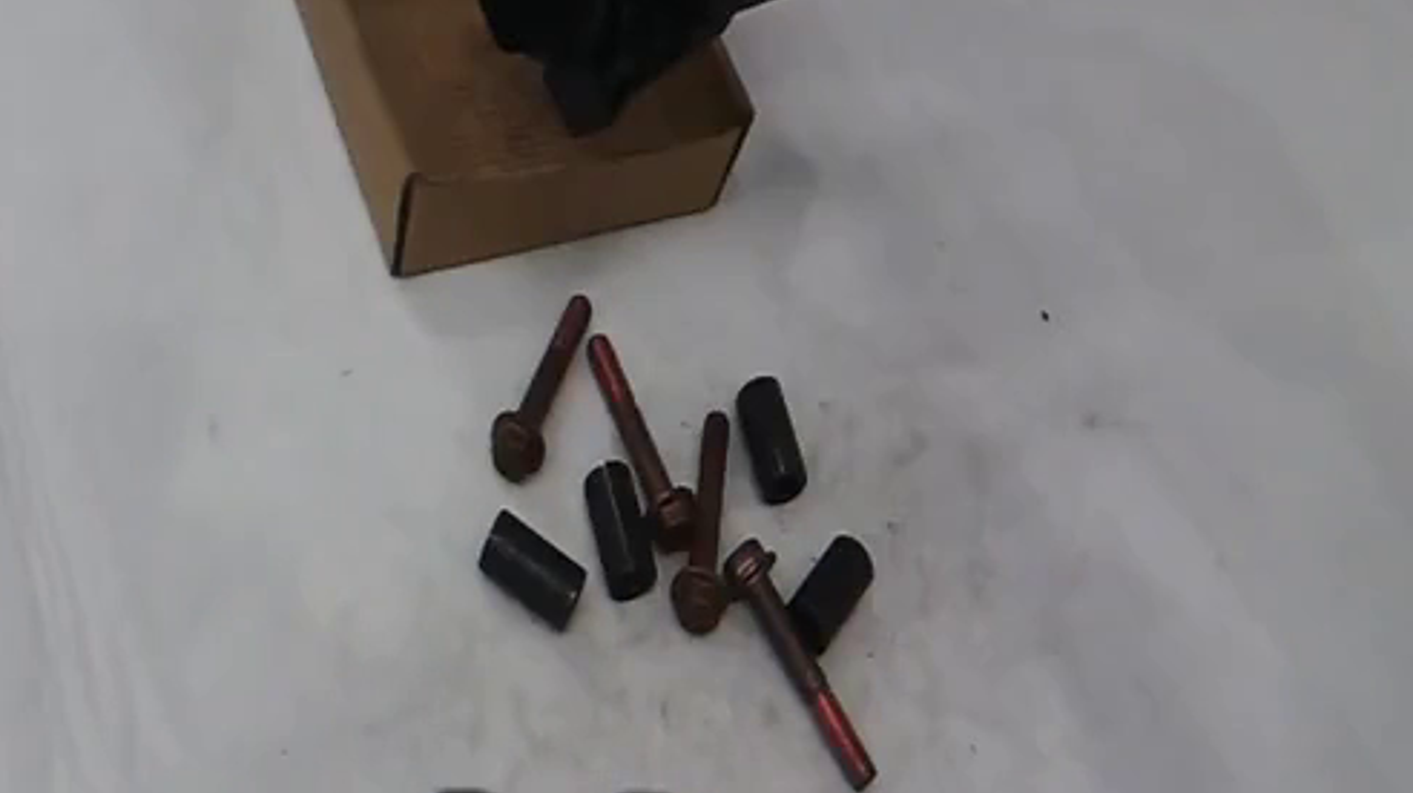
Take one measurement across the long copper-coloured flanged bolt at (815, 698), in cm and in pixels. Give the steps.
Real size ~ 7.5 cm
Opposite edges: (740, 548), (862, 792)
Size in the image = sqrt((862 - 740)**2 + (792 - 548)**2) = 273 px
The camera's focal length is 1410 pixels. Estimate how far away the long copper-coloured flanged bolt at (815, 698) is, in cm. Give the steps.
Distance from the camera = focal length * real size / size in the image = 1410 * 7.5 / 273 = 38.7 cm
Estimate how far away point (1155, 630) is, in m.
0.44
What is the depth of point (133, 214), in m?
0.46
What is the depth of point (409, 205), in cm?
42.4
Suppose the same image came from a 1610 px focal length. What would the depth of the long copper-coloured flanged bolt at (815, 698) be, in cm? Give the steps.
Distance from the camera = focal length * real size / size in the image = 1610 * 7.5 / 273 = 44.2 cm
